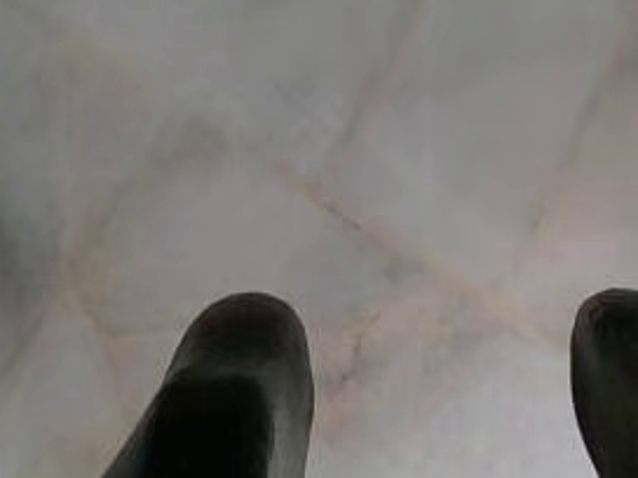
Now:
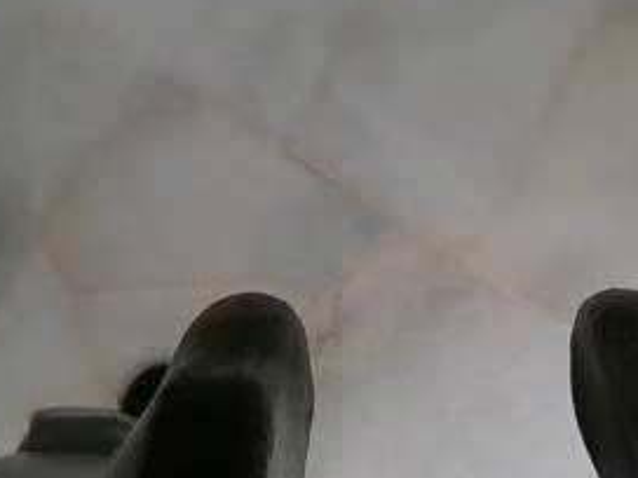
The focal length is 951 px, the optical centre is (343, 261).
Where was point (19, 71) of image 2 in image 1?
[50, 116]
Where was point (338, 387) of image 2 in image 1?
[366, 428]
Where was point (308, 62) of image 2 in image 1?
[335, 109]
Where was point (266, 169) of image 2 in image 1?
[294, 214]
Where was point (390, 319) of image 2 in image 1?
[416, 361]
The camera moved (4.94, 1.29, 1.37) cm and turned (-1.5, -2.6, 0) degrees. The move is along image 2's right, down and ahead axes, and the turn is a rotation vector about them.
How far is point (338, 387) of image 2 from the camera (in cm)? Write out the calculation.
Same point in image 1: (366, 428)
Lens distortion: small
Corrected for the turn = (366, 428) rotated by (1.5, 2.6, 0) degrees = (409, 403)
Shift in x = 409 - 338 = 71 px
Pixels from centre = 409 - 343 = 66 px
Depth = (focal length × move right - pixels from centre × move ahead) / shift = (951 × 4.94 - 66 × 1.37) / 71 = (4697.94 - 90.42) / 71 = 4607.52 / 71 = 64.9 cm
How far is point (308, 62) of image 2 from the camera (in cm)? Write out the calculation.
Same point in image 1: (335, 109)
Lens distortion: small
Corrected for the turn = (335, 109) rotated by (1.5, 2.6, 0) degrees = (378, 83)
Shift in x = 378 - 308 = 70 px
Pixels from centre = 378 - 343 = 35 px
Depth = (focal length × move right - pixels from centre × move ahead) / shift = (951 × 4.94 - 35 × 1.37) / 70 = (4697.94 - 47.95) / 70 = 4649.99 / 70 = 66.4 cm
